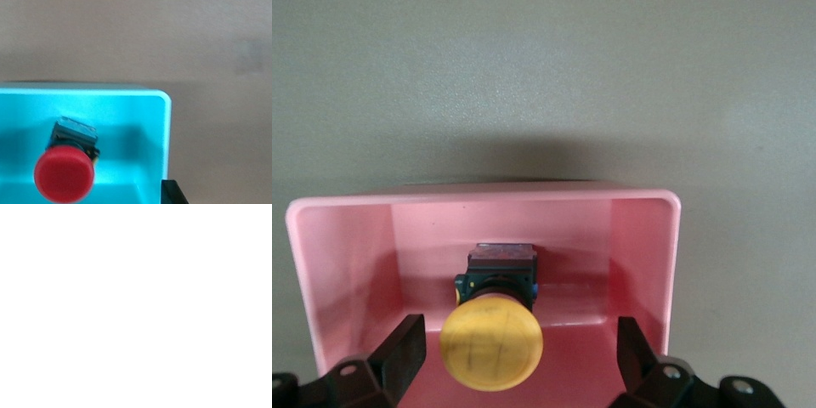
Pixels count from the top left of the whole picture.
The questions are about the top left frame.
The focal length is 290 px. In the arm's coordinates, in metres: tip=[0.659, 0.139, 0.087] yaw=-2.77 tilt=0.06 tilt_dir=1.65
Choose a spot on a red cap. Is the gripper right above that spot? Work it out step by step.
Red cap: pixel (65, 174)
Where the gripper would land: (78, 173)
Error right in the picture ≈ -0.008 m
Error up in the picture ≈ -0.001 m
Picture right, in the arm's axes = (cos(yaw), sin(yaw)) = (cos(-2.77), sin(-2.77)) = (-0.932, -0.363)
Picture up, in the arm's axes = (-sin(yaw), cos(yaw)) = (0.363, -0.932)
Move = error right * picture right + error up * picture up = -0.008 * (-0.932, -0.363) + (-0.001) * (0.363, -0.932) = (0.007, 0.004) m
Goal = tip + move = (0.659, 0.139) + (0.007, 0.004) = (0.666, 0.143) m
Length of the move = sqrt(0.007^2 + 0.004^2) = 0.008 m
Lined up (within 0.02 m)? 0.008 < 0.02, so yes
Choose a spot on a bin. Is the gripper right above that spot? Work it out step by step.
Bin: pixel (54, 92)
Where the gripper would land: (78, 173)
Error right in the picture ≈ -0.014 m
Error up in the picture ≈ 0.049 m
Picture right, in the arm's axes = (cos(yaw), sin(yaw)) = (cos(-2.77), sin(-2.77)) = (-0.932, -0.363)
Picture up, in the arm's axes = (-sin(yaw), cos(yaw)) = (0.363, -0.932)
Move = error right * picture right + error up * picture up = -0.014 * (-0.932, -0.363) + 0.049 * (0.363, -0.932) = (0.031, -0.041) m
Goal = tip + move = (0.659, 0.139) + (0.031, -0.041) = (0.690, 0.098) m
Length of the move = sqrt(0.031^2 + (-0.041)^2) = 0.051 m
Lined up (within 0.02 m)? 0.051 >= 0.02, so no
